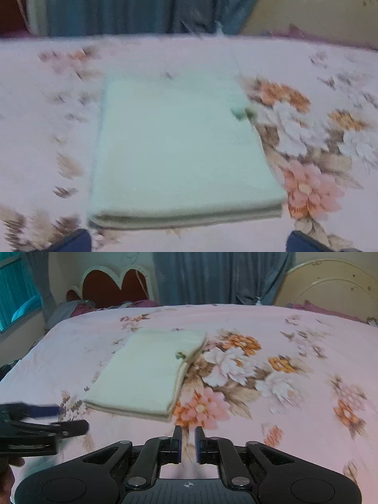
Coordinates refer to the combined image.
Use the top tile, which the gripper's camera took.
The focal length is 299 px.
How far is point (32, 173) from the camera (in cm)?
29.4
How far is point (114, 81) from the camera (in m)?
0.404
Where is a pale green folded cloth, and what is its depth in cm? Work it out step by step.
Pixel: (182, 154)
Endpoints: (94, 154), (261, 146)
Span in pixels = sqrt((261 - 94)^2 + (154 - 146)^2) = 167 px
Real span ≈ 17.9 cm
Depth = focal length * real span / span in pixels = 299 * 17.9 / 167 = 32.0 cm
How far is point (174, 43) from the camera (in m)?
0.636
